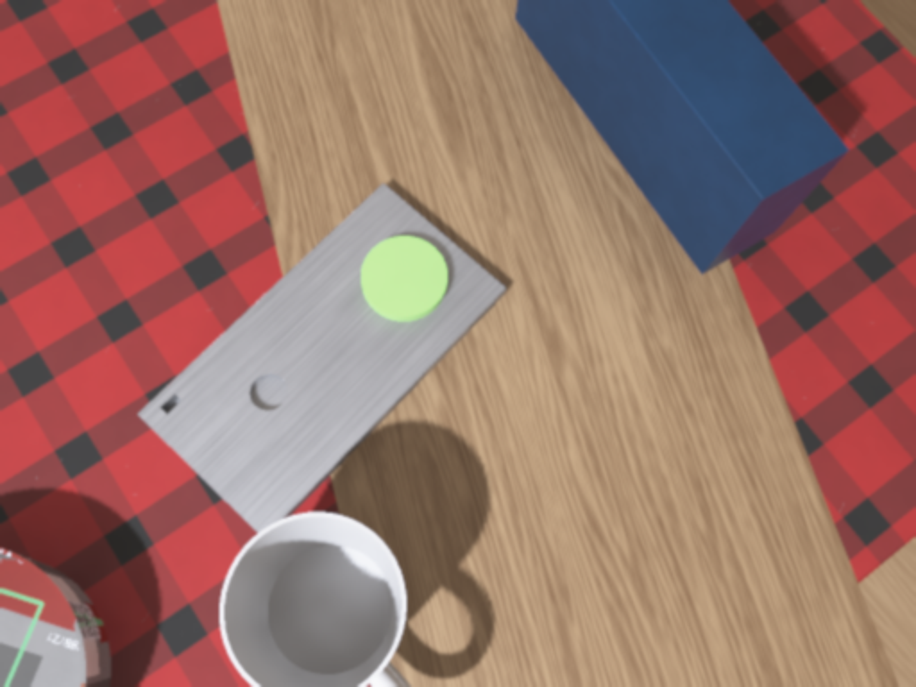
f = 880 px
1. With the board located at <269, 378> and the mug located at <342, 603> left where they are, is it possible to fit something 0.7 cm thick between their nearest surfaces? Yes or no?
yes
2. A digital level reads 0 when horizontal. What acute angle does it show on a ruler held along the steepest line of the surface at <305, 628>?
0 degrees
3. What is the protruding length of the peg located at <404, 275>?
0.8 cm
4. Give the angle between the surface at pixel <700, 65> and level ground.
0 degrees
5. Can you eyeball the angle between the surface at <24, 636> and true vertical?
90 degrees
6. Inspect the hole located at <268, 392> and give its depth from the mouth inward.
0.5 cm
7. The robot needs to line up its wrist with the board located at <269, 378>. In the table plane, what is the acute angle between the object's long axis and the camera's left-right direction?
48 degrees
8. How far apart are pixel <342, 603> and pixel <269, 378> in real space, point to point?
12.7 cm
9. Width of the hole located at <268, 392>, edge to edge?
2.0 cm
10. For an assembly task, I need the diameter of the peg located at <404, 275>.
4.8 cm
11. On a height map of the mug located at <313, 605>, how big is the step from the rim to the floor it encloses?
7.3 cm
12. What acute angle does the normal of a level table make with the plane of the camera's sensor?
72 degrees
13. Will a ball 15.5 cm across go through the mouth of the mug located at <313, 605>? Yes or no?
no
